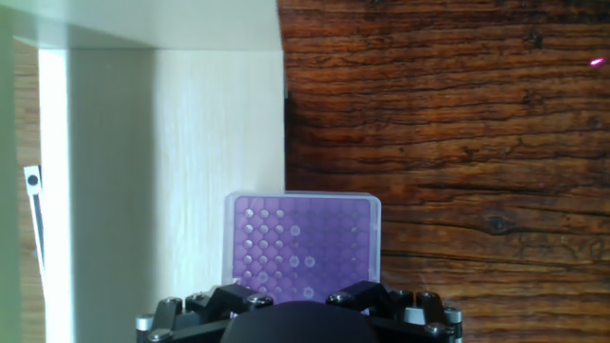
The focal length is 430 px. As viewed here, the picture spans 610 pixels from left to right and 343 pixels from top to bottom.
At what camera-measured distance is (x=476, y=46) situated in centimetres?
57.0

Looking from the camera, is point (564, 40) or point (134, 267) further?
point (564, 40)

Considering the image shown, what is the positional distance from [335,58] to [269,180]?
0.309 m

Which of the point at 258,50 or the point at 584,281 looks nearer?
the point at 258,50

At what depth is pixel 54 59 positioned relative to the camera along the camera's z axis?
0.976ft

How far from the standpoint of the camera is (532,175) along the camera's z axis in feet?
1.890

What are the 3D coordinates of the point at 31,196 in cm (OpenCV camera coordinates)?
(-35.9, 3.8, 56.3)

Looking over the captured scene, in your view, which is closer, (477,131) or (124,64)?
(124,64)

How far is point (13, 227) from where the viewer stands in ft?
0.845

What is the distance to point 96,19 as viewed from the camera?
23.7cm

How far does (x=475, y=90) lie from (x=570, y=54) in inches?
5.35

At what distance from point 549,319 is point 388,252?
0.237m

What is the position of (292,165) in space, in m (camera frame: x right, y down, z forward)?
(-0.021, -0.003, 0.569)

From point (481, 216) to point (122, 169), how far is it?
45.8 cm

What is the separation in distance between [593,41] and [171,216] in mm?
582

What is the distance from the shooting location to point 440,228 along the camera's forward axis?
575 millimetres

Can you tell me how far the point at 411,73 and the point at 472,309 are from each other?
0.325 meters

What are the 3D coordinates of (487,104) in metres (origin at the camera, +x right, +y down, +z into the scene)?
(0.238, -0.084, 0.572)

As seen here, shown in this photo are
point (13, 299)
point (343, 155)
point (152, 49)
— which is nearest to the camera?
point (13, 299)

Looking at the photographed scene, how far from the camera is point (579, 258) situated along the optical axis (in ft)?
1.902

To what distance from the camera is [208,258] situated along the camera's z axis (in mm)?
306

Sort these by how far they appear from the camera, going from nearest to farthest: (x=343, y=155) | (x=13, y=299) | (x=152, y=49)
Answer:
1. (x=13, y=299)
2. (x=152, y=49)
3. (x=343, y=155)

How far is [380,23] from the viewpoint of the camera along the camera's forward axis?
565mm
